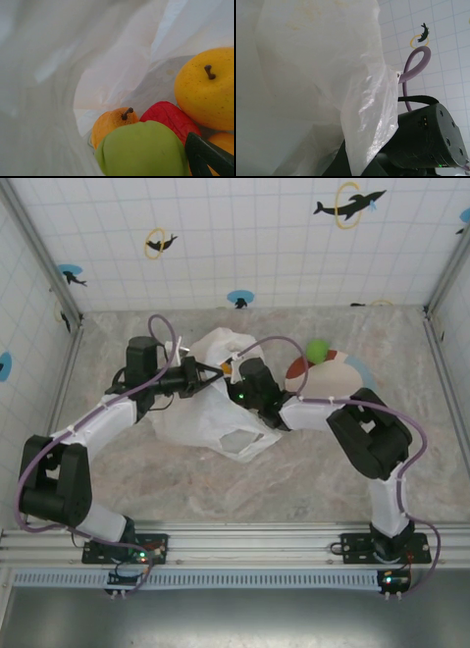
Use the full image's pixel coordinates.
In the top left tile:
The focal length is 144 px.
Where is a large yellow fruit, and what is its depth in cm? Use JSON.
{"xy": [206, 90], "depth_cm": 12.0}
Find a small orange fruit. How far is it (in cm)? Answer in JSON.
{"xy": [109, 122], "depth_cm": 16.3}
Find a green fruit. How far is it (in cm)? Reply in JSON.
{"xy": [142, 150], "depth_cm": 8.6}
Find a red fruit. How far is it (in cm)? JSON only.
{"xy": [169, 114], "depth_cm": 14.4}
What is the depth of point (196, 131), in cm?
13.5
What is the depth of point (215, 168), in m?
0.066
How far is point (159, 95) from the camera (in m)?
0.224
